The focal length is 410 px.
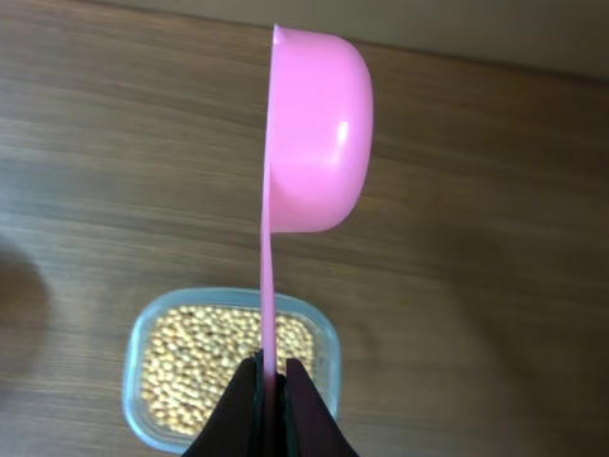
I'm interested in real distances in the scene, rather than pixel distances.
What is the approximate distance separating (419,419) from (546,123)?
1.186 feet

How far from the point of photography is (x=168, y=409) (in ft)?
0.986

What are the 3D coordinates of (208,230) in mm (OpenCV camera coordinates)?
(-94, 2, 394)

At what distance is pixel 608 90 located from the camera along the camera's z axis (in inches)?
20.67

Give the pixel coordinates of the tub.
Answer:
[229,368]

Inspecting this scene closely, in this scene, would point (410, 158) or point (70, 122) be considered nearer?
point (70, 122)

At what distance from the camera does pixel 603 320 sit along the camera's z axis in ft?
1.508

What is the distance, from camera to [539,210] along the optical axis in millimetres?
472

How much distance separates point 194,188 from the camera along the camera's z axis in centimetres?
40.0

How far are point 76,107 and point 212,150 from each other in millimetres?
142

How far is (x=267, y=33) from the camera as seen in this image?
1.474 feet

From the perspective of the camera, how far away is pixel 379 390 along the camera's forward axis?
1.303ft

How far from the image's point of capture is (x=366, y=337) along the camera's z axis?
404mm

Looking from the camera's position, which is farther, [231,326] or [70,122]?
[70,122]

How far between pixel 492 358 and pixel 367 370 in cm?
13.2

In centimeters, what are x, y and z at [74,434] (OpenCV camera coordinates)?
(-19.8, 17.8, 33.7)

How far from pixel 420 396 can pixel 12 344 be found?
378 mm

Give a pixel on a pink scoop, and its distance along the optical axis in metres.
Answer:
(314, 133), 0.109 metres
